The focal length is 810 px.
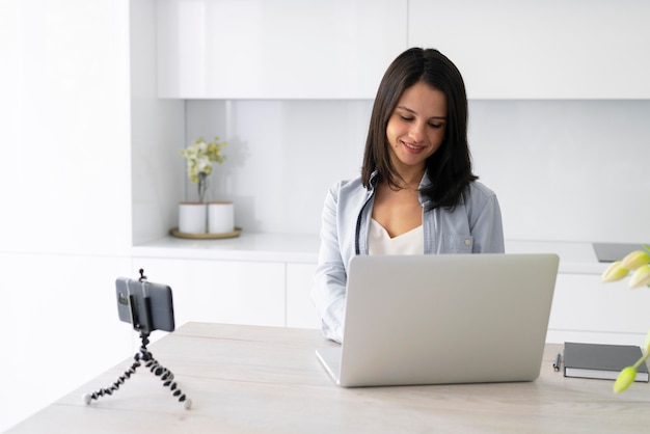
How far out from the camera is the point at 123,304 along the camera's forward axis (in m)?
1.52

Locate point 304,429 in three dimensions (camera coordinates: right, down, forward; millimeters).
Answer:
(-33, 348, 1331)

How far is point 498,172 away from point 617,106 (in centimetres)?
57

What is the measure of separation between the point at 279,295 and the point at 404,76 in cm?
143

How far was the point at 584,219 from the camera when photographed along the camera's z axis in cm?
359

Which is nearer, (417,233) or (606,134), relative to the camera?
(417,233)

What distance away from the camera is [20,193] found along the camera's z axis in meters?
3.40

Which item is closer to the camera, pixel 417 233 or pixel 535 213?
pixel 417 233

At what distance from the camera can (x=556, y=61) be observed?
3.21 meters

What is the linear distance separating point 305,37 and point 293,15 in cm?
11

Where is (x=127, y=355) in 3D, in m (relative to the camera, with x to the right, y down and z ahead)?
(-0.83, 0.58, 3.41)

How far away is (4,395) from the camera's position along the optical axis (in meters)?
3.52

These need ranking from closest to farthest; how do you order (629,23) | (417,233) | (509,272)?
(509,272)
(417,233)
(629,23)

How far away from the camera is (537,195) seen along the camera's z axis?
362 centimetres

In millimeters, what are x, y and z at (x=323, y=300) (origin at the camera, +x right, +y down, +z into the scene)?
(-4, 204, 1980)

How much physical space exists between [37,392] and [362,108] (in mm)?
1894

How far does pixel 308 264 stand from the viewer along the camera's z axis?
3.23 metres

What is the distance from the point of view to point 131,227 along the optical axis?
3324 millimetres

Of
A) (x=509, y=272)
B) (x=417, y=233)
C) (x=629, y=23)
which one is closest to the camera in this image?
(x=509, y=272)

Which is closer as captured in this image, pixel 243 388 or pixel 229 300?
pixel 243 388

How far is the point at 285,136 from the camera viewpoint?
3.81 metres

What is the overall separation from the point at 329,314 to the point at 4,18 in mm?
2234

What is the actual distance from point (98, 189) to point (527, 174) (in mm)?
1860
